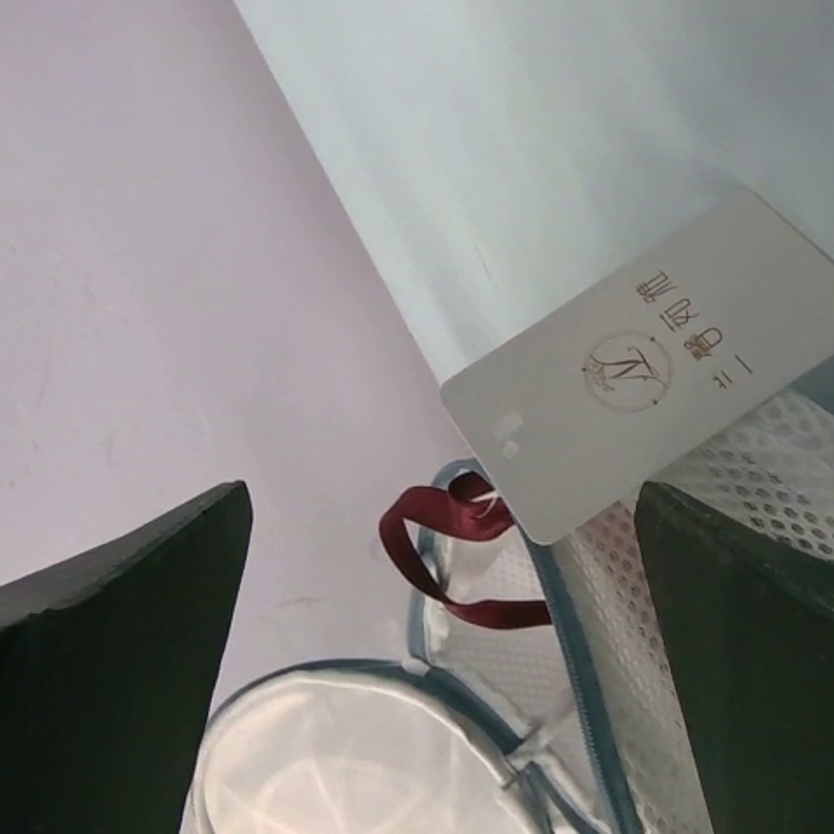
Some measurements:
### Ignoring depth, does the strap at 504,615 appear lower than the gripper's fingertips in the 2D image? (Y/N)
Y.

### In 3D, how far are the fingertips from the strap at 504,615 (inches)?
3.4

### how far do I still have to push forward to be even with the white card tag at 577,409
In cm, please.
1.6

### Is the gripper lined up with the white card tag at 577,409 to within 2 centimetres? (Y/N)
N.

